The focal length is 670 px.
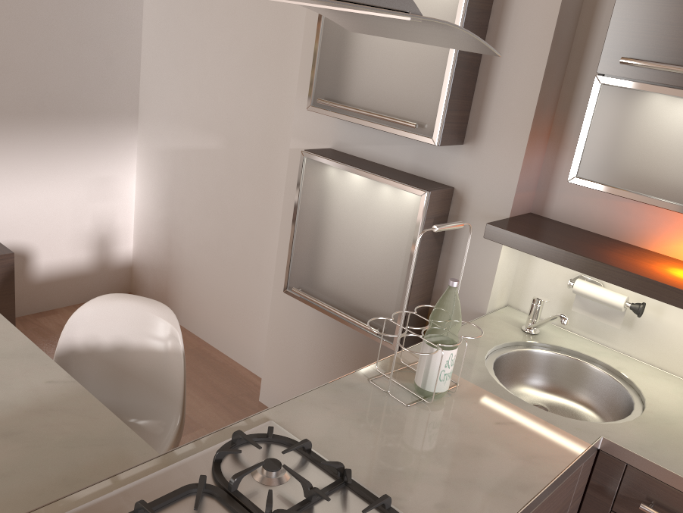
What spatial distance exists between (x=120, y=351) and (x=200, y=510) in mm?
1069

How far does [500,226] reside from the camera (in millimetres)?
2086

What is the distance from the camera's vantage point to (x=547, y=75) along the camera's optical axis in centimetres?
209

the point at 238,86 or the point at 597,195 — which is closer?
the point at 597,195

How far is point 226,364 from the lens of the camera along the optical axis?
354 cm

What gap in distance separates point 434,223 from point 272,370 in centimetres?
124

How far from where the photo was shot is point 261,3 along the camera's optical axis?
3.03 metres

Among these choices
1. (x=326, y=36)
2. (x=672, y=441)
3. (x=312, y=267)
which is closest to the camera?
(x=672, y=441)

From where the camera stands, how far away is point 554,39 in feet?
6.70

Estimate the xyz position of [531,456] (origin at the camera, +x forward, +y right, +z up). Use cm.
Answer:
(156, 44, -46)

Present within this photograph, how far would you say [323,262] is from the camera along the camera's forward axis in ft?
8.51

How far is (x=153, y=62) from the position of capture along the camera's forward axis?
3.66 metres

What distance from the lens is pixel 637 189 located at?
5.86 feet

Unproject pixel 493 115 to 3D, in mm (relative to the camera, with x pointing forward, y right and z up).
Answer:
(2200, 495, 459)

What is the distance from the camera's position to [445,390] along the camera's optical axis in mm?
1733

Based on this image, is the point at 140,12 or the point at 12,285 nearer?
the point at 12,285

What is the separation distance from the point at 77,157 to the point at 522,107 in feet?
8.24

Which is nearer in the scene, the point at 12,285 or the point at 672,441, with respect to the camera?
the point at 672,441

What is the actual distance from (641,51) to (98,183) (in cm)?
297

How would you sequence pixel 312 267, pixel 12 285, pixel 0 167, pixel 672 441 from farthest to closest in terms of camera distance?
pixel 0 167, pixel 12 285, pixel 312 267, pixel 672 441

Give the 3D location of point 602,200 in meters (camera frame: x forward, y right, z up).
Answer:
(2.16, 0.83, 0.18)

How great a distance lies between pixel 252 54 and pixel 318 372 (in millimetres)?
1492

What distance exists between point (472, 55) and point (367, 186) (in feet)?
1.85
